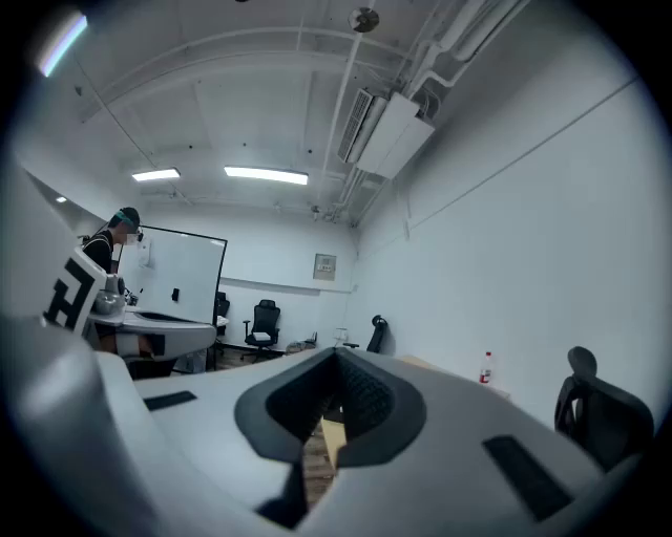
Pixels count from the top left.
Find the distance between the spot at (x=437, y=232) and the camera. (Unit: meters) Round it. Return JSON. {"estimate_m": 1.41}
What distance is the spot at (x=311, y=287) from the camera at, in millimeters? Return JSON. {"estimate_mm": 3434}
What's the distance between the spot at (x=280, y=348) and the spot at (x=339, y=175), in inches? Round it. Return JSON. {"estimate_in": 144}
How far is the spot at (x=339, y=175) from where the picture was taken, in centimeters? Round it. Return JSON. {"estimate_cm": 253}
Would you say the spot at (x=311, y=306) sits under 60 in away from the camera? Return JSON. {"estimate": false}
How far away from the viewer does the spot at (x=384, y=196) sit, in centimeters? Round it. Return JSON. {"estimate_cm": 269}
